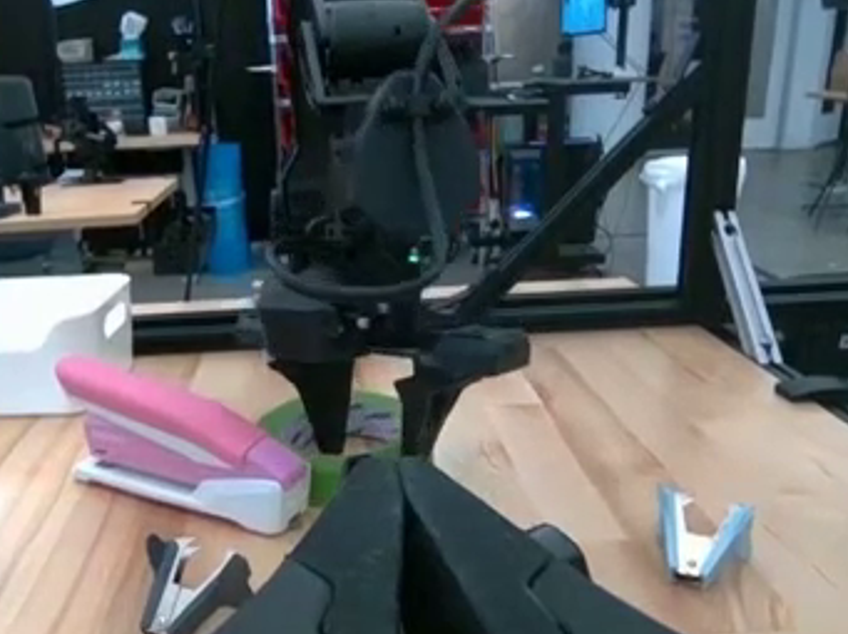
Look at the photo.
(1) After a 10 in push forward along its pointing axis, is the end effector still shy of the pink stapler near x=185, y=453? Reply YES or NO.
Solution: YES
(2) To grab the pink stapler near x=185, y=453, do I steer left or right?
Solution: Left
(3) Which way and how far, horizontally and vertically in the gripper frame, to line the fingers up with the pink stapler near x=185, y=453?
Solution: Left by 3.7 in, down by 6.2 in
